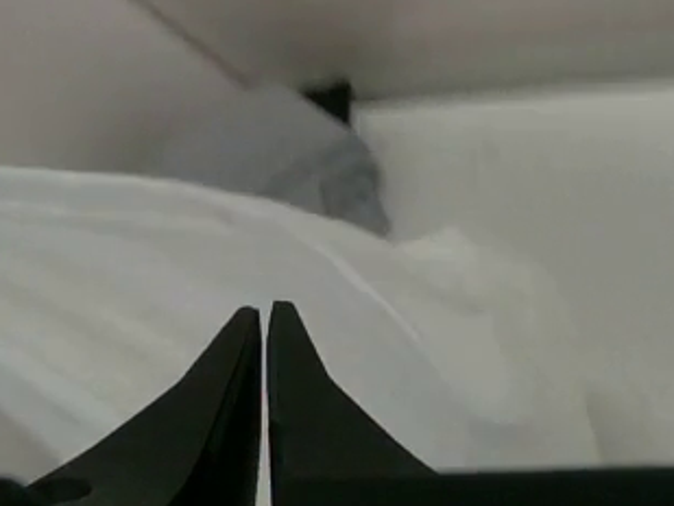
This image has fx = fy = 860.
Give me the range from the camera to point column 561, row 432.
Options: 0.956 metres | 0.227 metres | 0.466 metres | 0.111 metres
0.466 metres
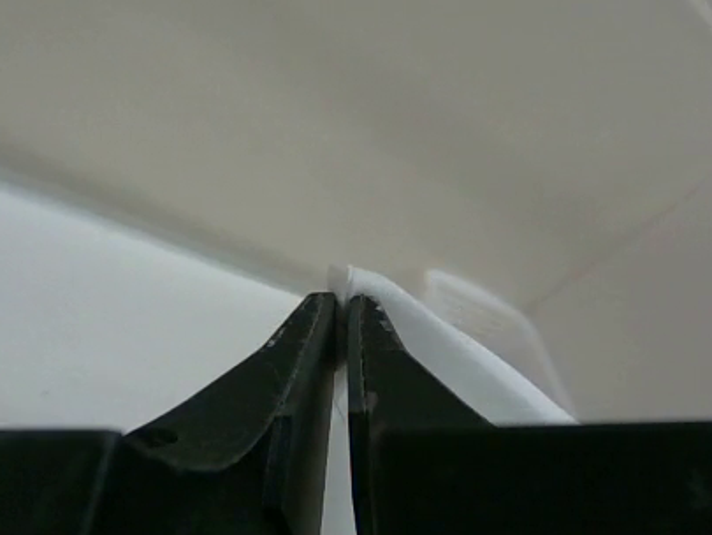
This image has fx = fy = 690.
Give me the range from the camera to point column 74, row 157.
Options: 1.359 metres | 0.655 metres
0.655 metres
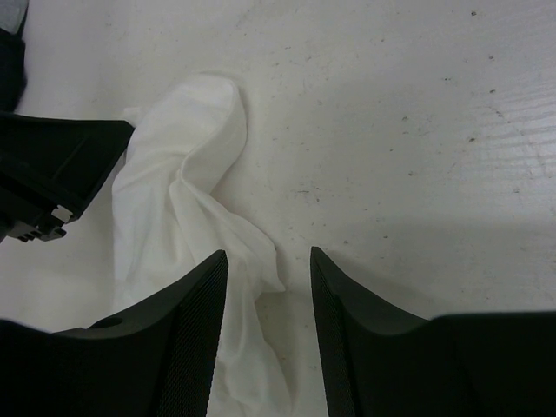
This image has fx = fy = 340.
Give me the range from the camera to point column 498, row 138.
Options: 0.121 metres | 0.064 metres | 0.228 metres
0.121 metres
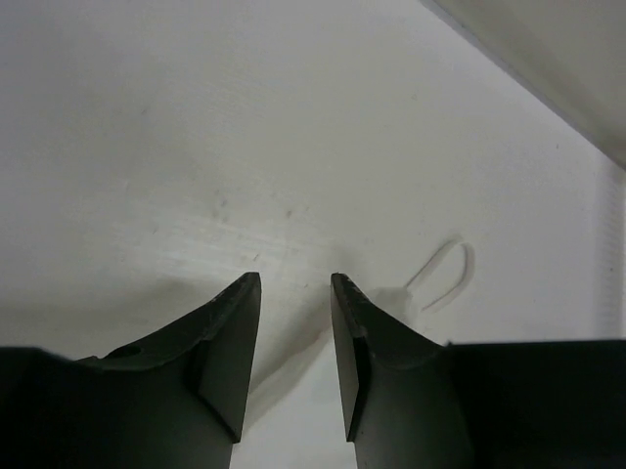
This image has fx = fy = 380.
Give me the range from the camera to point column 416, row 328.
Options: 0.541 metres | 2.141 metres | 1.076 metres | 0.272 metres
0.272 metres
